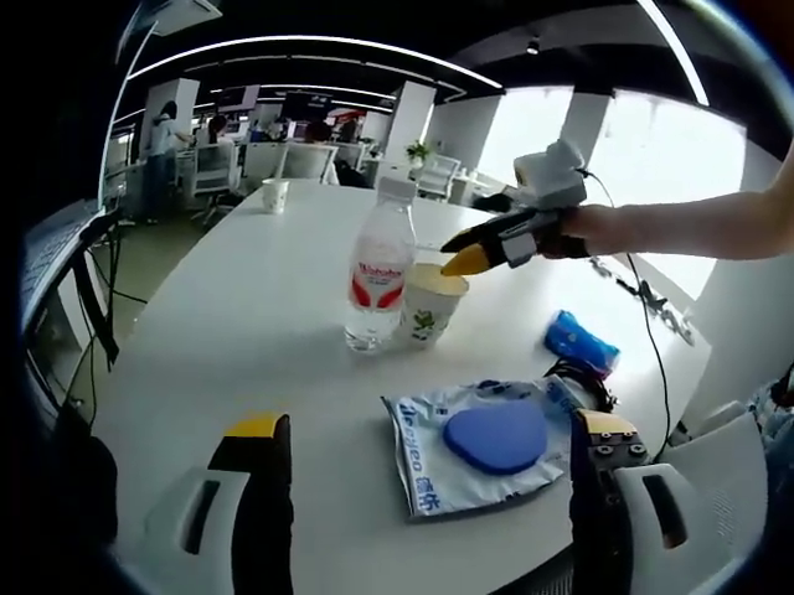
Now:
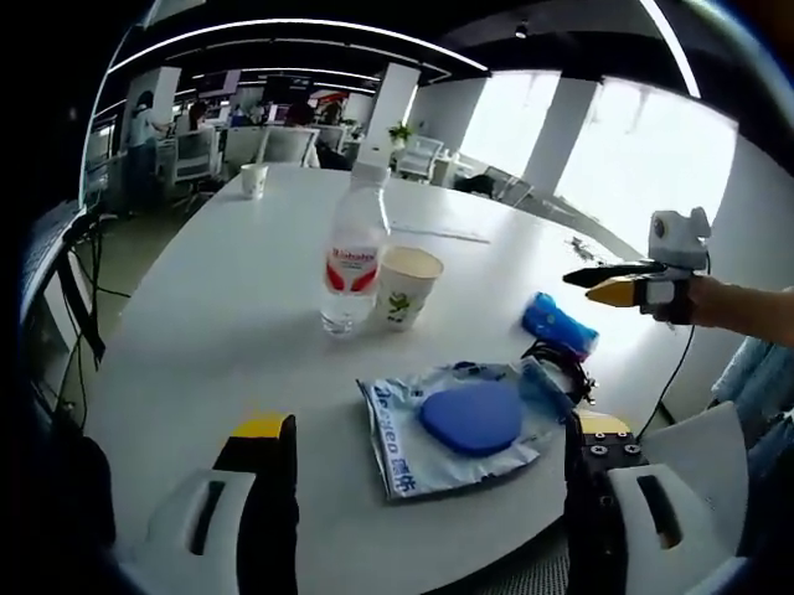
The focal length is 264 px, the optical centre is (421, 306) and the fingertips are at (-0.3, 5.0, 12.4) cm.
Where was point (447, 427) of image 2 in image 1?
[471, 445]
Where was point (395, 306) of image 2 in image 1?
[420, 324]
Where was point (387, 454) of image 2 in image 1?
[411, 472]
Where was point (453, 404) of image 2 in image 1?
[477, 423]
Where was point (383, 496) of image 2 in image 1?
[407, 514]
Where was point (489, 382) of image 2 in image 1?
[513, 400]
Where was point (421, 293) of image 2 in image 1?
[446, 310]
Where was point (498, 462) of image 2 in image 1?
[522, 481]
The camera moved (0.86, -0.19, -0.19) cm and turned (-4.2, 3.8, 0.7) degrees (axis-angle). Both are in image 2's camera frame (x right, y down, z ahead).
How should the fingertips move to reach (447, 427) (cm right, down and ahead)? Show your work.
In image 1: (471, 445)
Lens distortion: too large to triangulate
Depth by eye ≈ 20.6 cm
Right of the camera ≈ 2.2 cm
Down from the camera ≈ 10.3 cm
From the fingertips = (right, down, depth) - fingertips = (2.2, 10.3, 20.6) - (-0.3, 5.0, 12.4) = (2.5, 5.3, 8.2) cm
Between the fingers? no
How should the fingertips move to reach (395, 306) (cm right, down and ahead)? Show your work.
In image 1: (420, 324)
Lens distortion: small
Corrected for the turn = (420, 324) rotated by (4.2, -3.8, -0.7) degrees = (403, 305)
Parallax in x = 403 - 395 = 8 px, too small to triangulate
Depth by eye ≈ 28.0 cm
Right of the camera = (x - centre x) · depth / focal length = (395 - 421) · 28.0 / 264 = -2.8 cm
Down from the camera = (y - centre y) · depth / focal length = (306 - 306) · 28.0 / 264 = 0.0 cm
From the fingertips = (right, down, depth) - fingertips = (-2.8, 0.0, 28.0) - (-0.3, 5.0, 12.4) = (-2.5, -5.0, 15.6) cm
Between the fingers? no
